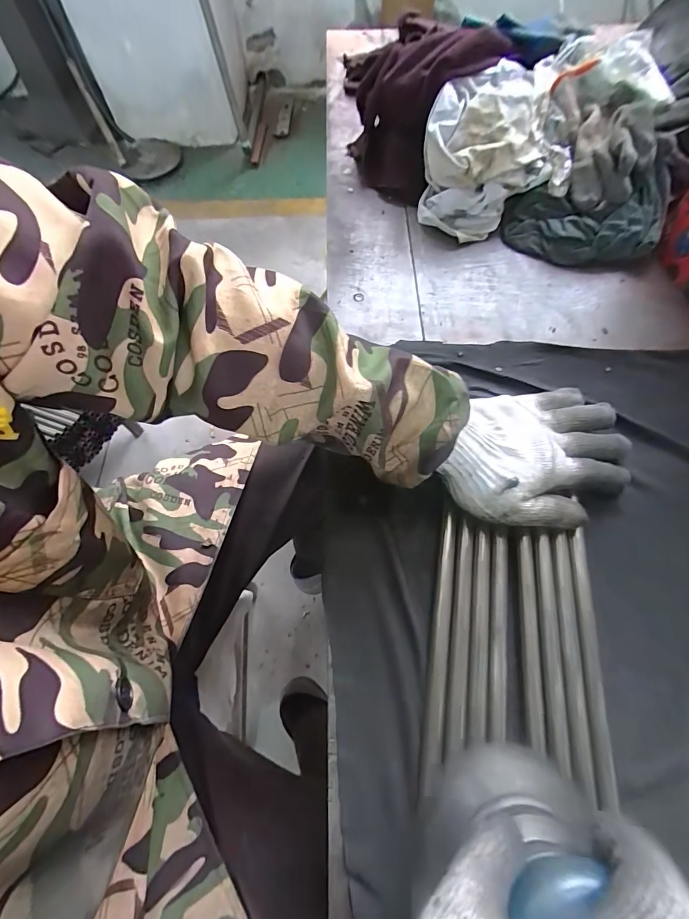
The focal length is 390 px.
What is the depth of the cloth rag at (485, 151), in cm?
49.5
